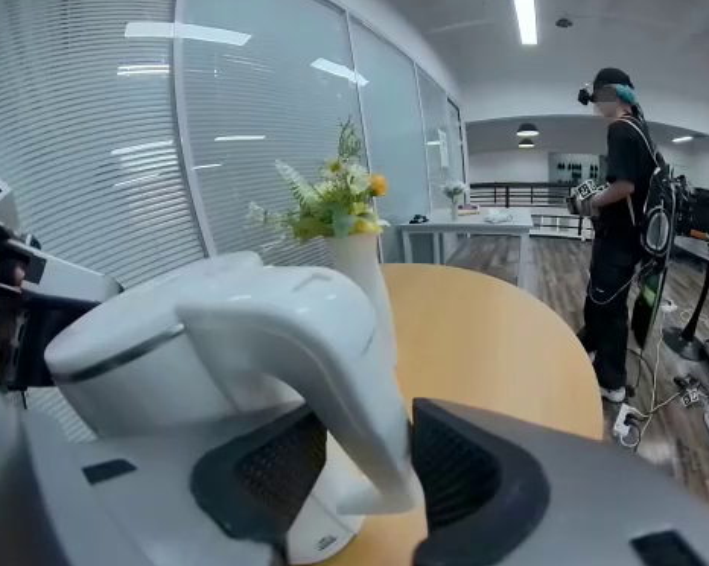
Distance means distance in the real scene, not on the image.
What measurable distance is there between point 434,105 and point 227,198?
2.502 meters

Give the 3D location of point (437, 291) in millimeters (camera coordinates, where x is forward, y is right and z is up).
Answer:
(622, 233, -24)

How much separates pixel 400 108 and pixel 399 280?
65.33 inches

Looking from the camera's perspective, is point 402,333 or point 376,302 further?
point 402,333

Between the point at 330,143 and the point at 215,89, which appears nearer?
the point at 215,89

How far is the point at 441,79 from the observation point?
219.1 cm

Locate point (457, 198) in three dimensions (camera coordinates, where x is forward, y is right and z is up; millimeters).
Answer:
(1494, 728, 608)

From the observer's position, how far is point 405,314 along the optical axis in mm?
535

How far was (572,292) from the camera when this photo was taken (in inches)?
62.60

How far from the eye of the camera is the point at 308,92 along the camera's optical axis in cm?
94.9

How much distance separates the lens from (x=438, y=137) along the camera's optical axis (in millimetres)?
2249

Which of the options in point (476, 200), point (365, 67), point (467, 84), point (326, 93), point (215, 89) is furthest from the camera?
point (476, 200)

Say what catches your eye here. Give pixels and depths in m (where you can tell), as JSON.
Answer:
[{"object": "tabletop", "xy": [495, 327], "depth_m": 0.421}, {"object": "white plastic kettle", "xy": [152, 343]}]

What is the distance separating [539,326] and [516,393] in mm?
199

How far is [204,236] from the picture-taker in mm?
743

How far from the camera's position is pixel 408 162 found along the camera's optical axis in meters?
1.767

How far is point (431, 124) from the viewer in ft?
6.737

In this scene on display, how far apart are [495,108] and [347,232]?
4.268m
